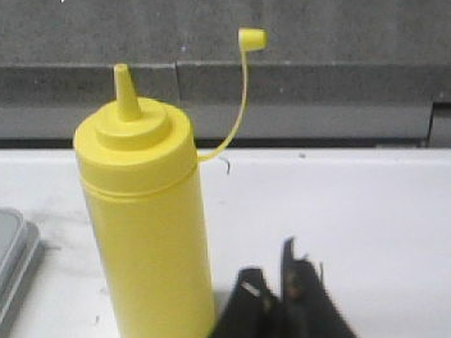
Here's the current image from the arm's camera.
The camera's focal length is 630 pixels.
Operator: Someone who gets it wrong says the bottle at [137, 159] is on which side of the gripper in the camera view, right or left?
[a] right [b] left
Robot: [a]
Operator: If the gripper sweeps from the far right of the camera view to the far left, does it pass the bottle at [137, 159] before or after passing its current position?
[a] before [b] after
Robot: [b]
